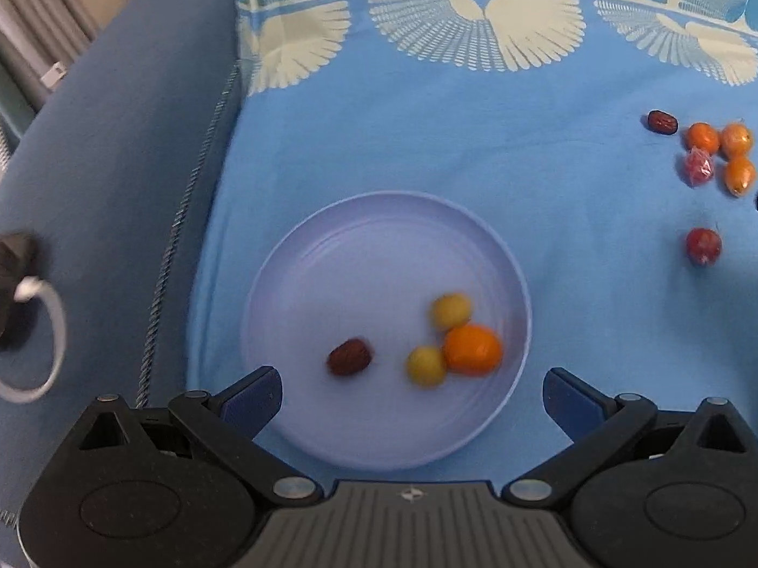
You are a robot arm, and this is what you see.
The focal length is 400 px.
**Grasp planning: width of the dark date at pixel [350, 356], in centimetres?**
2.3 cm.

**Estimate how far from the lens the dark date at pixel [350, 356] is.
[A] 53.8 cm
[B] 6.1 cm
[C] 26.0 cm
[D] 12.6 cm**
C

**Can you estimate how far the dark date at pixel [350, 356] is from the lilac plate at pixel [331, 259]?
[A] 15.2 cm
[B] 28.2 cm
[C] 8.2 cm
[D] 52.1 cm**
C

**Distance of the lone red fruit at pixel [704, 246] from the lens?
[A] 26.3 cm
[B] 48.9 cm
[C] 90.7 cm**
A

